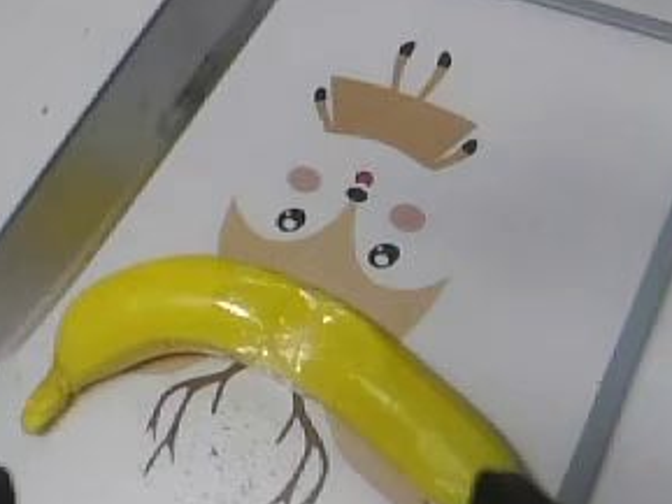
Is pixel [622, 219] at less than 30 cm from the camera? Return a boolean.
False
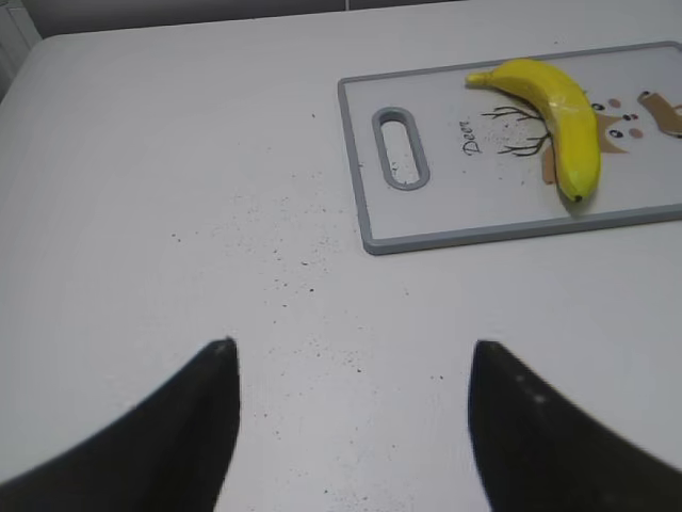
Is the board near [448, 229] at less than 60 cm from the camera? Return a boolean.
True
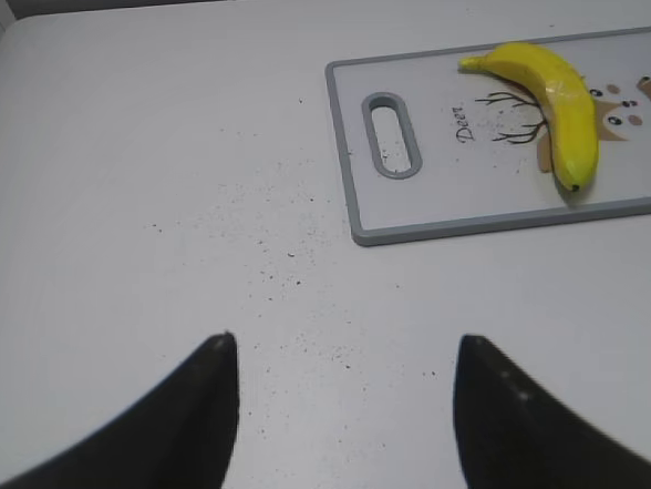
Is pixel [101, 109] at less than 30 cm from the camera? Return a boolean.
False
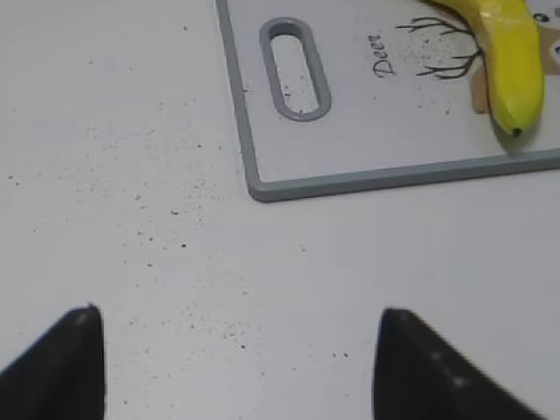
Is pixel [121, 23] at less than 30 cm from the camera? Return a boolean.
False
